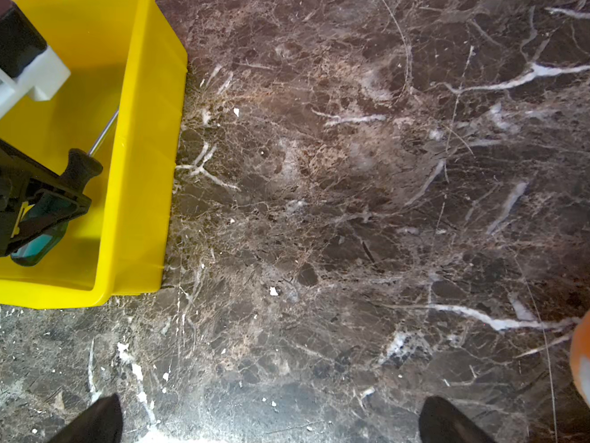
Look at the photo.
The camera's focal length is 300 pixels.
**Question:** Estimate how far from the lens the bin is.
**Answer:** Around 219 mm.

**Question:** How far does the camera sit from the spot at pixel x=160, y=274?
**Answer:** Around 253 mm.

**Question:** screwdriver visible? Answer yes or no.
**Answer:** Yes.

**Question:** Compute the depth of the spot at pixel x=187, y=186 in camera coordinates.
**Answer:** Around 272 mm.

